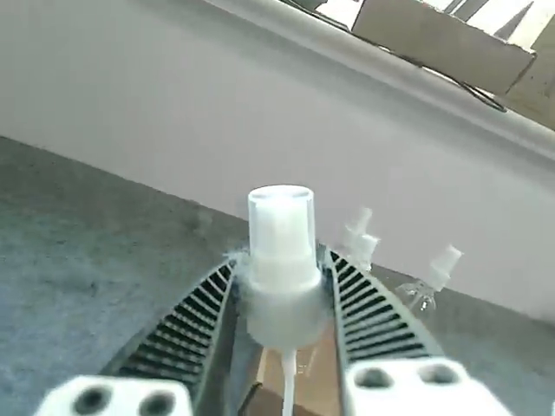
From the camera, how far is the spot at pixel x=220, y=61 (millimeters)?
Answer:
450 millimeters from the camera.
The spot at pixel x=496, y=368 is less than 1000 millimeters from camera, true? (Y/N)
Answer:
Y.
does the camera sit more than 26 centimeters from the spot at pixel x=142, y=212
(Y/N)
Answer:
Y.
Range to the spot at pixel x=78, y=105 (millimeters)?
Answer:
The depth is 468 millimeters.
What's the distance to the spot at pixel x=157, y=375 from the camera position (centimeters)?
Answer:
That's 8.3 centimeters.
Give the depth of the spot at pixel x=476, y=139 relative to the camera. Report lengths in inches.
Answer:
Estimated at 19.8 inches.
